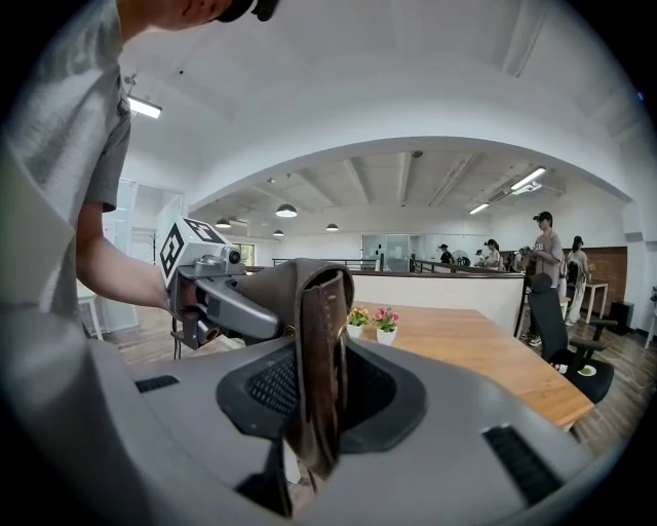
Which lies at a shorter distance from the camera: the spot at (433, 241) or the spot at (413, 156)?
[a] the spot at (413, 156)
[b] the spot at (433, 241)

[a] the spot at (413, 156)

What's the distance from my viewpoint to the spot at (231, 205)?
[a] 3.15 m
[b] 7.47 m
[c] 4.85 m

[c] 4.85 m

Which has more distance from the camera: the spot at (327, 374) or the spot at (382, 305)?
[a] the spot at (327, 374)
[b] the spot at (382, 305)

[b] the spot at (382, 305)

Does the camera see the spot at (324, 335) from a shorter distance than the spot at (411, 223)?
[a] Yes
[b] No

[a] Yes

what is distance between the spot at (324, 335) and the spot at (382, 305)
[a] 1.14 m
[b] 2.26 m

[a] 1.14 m

